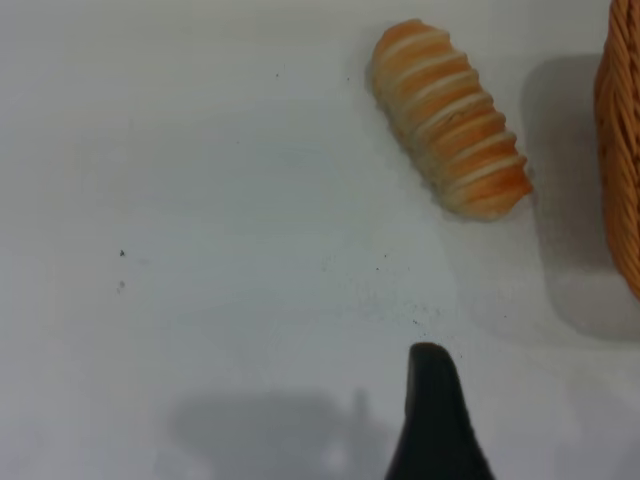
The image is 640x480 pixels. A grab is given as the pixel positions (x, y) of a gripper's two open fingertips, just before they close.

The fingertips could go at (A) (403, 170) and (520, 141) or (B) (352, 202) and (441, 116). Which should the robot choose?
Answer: A

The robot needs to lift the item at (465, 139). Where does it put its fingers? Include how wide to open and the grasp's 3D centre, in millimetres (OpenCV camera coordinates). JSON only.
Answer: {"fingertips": [[393, 149], [495, 102]], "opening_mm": 81, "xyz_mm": [81, -84, 423]}

